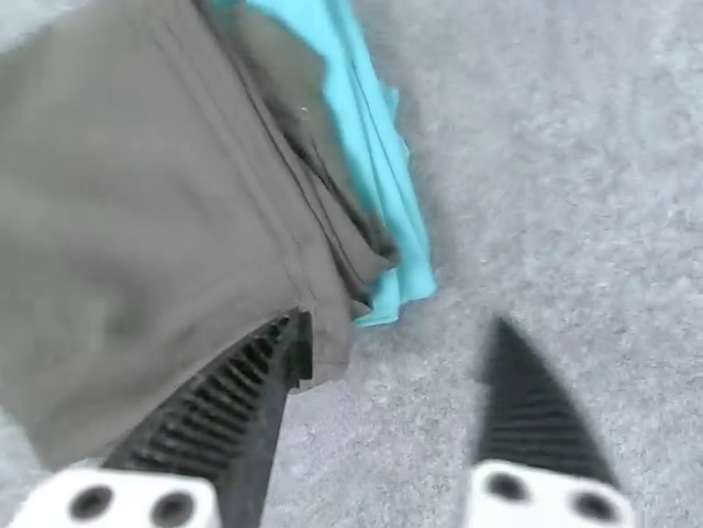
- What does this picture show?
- Two black gripper fingers with white bases reach over a light grey surface, where a folded brownish-grey cloth lies with a bright turquoise cloth beside and partly under it.
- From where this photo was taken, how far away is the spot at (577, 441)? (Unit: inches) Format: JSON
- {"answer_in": 3.4}
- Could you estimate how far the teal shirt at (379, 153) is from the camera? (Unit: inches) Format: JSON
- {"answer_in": 7.4}
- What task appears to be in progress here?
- The gripper seems to be handling folded cloth, perhaps to pick it up, fold it or stack it.
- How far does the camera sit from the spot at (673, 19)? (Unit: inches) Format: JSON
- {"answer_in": 8.2}
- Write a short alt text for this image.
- A gripper beside folded grey-brown and turquoise fabric on a pale grey surface.
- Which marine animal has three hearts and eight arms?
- The octopus
